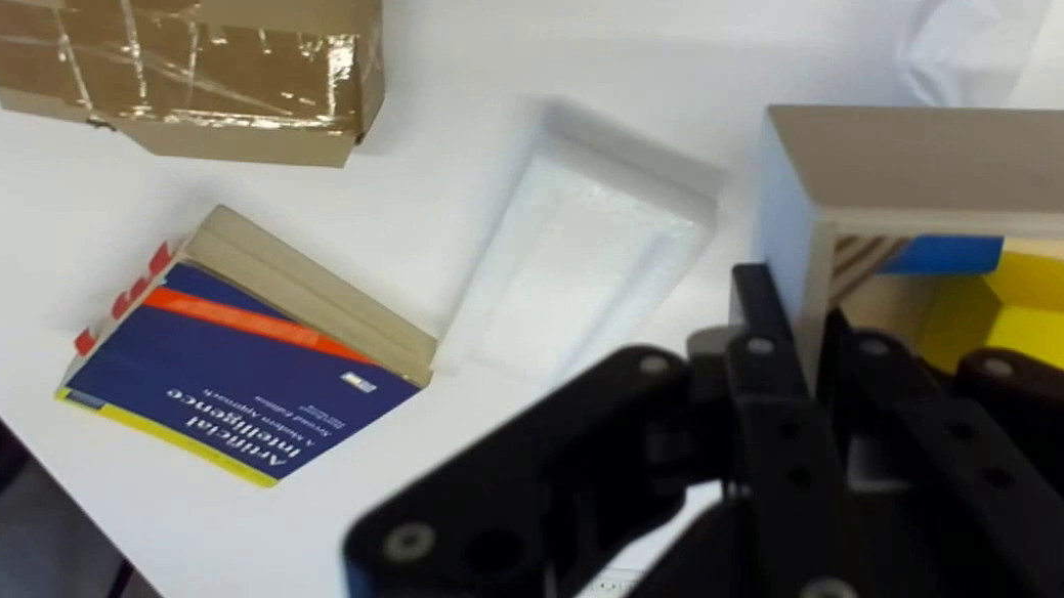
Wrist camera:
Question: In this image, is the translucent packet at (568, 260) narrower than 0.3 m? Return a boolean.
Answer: true

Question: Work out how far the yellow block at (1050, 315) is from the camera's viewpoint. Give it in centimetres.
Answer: 16.8 cm

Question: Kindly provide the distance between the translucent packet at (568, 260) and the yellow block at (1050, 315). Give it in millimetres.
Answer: 339 mm

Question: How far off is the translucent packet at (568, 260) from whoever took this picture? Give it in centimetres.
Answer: 47.8 cm

